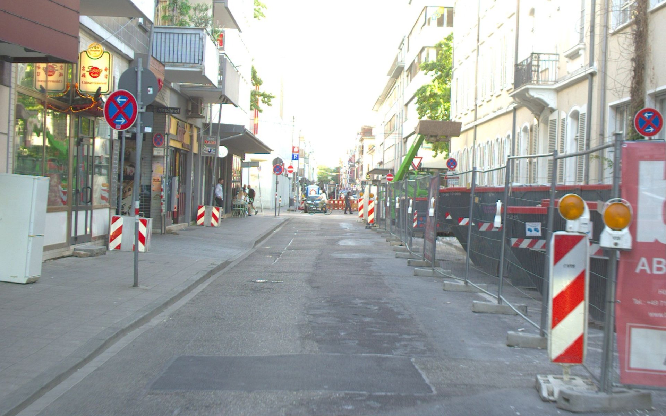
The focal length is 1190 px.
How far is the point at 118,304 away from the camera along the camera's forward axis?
16149 millimetres

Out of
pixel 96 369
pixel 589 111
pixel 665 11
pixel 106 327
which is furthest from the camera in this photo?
pixel 589 111

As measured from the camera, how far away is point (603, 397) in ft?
29.9

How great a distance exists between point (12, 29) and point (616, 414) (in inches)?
347

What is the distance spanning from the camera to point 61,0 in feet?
51.6

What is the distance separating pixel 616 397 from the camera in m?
8.55

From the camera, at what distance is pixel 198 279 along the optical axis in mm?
21114

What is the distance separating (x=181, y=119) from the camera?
3499cm

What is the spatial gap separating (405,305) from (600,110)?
1549 centimetres

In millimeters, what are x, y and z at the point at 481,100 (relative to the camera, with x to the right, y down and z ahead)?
(7294, -4962, 57447)

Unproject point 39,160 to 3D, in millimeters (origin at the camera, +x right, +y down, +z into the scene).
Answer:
(-4855, -716, 19773)

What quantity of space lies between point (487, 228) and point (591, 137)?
11.1 metres

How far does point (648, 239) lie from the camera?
8.57m

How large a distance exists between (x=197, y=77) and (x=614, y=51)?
10.8 metres

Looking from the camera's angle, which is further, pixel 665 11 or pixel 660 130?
pixel 665 11

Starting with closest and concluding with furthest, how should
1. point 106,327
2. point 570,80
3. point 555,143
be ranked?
point 106,327, point 570,80, point 555,143

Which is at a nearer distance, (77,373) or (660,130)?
(77,373)

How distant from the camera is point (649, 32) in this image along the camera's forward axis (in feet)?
86.5

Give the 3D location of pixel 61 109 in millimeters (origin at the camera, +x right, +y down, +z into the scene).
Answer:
(-4663, -1627, 20580)

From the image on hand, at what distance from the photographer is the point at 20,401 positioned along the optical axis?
889 centimetres

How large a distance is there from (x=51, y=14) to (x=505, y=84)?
116ft

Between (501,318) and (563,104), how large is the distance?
21.1 metres

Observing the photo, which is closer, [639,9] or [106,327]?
[106,327]
